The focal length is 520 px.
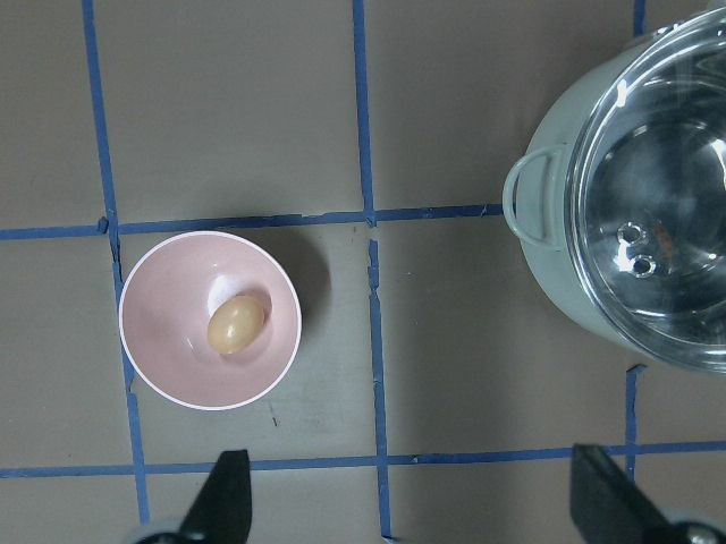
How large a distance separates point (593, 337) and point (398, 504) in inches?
9.86

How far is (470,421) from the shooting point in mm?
507

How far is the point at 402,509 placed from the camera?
0.521m

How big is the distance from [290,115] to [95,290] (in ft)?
0.817

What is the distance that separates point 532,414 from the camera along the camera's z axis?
0.505m

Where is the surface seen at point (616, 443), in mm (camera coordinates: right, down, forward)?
(240, 167, 507)

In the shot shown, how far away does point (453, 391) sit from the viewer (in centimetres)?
50.4

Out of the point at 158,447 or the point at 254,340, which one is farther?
the point at 158,447

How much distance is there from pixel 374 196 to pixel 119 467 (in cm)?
36.9

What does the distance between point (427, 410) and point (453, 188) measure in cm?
21.3

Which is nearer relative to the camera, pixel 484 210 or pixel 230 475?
pixel 230 475

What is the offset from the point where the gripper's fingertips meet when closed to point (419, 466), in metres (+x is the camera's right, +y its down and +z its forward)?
(0.038, 0.133, 0.354)

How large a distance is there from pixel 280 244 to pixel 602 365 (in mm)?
325

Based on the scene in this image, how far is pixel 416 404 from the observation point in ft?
1.661

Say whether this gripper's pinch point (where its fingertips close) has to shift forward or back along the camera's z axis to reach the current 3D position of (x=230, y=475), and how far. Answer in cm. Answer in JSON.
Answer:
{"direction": "back", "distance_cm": 3.1}

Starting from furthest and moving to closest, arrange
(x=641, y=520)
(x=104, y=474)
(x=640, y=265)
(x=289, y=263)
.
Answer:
(x=104, y=474) → (x=289, y=263) → (x=640, y=265) → (x=641, y=520)

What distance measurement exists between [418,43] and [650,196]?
23.8 centimetres

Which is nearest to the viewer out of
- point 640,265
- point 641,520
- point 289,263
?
point 641,520

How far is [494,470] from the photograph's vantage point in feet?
1.685

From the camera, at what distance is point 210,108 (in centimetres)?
47.4

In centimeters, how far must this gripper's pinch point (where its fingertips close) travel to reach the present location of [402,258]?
33.6

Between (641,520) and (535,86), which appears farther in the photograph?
(535,86)

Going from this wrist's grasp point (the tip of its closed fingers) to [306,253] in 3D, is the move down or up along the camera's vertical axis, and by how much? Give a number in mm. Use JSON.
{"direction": "up", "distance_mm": 75}

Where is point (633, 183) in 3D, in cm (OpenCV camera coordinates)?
(22.1, -7.3, 43.5)

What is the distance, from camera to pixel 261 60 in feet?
1.534

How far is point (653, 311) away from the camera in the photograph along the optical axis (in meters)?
0.433

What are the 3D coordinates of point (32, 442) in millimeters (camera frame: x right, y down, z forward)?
(-334, 171, 520)
